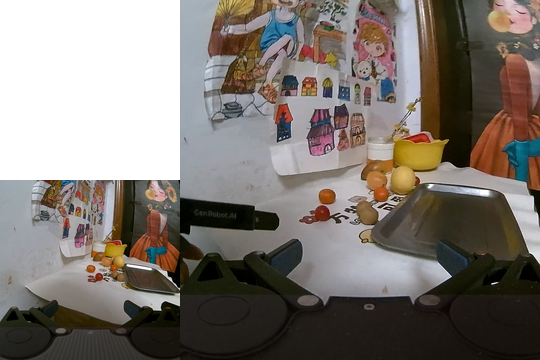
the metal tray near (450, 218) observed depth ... 31.9 centimetres
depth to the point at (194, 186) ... 27.9 centimetres
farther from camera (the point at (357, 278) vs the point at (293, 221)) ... The point at (293, 221)
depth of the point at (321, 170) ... 49.4 centimetres
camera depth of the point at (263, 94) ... 35.9 centimetres
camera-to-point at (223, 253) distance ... 21.6 centimetres
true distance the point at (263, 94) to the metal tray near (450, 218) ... 42.1 centimetres
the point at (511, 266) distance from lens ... 6.3 centimetres
